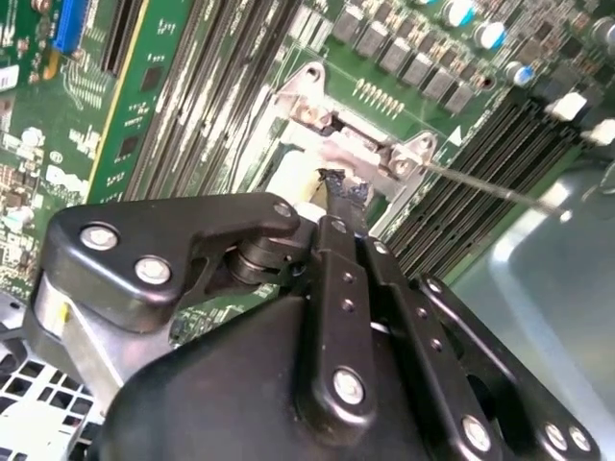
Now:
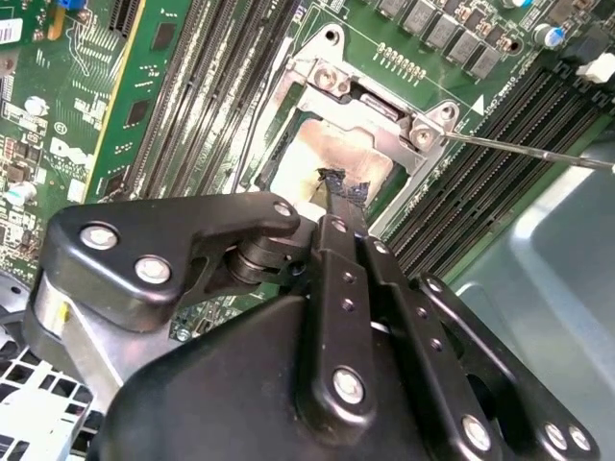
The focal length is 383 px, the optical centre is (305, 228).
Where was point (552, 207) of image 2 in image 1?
[527, 232]
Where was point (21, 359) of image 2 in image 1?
[20, 372]
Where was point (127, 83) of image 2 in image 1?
[117, 122]
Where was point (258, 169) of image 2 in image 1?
hidden
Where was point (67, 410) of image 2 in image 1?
[65, 422]
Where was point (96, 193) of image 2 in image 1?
hidden
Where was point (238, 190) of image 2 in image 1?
hidden
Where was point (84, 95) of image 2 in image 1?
[78, 126]
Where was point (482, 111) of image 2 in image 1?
[459, 142]
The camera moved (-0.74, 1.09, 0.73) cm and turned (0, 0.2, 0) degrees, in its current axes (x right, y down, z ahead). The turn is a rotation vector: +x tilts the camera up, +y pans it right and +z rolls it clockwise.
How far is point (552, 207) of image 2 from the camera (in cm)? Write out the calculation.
Match in image 1: (527, 232)
Lens distortion: small
Corrected for the turn = (527, 232) rotated by (0, -0.2, 0) degrees = (525, 232)
Shift in x = 525 - 552 = -27 px
Pixels from centre = 525 - 305 = 220 px
Depth = (focal length * move right - pixels from centre * move ahead) / shift = (383 * (-0.74) - 220 * 0.73) / (-27) = (-283.42 - 160.6) / (-27) = -444.02 / (-27) = 16.4 cm
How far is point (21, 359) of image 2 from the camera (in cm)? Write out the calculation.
Match in image 1: (20, 372)
Lens distortion: small
Corrected for the turn = (20, 372) rotated by (0, -0.2, 0) degrees = (18, 372)
Shift in y = 372 - 359 = 13 px
Pixels from centre = 372 - 228 = 144 px
Depth = (focal length * move down - pixels from centre * move ahead) / shift = (383 * 1.09 - 144 * 0.73) / 13 = (417.47 - 105.12) / 13 = 312.35 / 13 = 24.0 cm
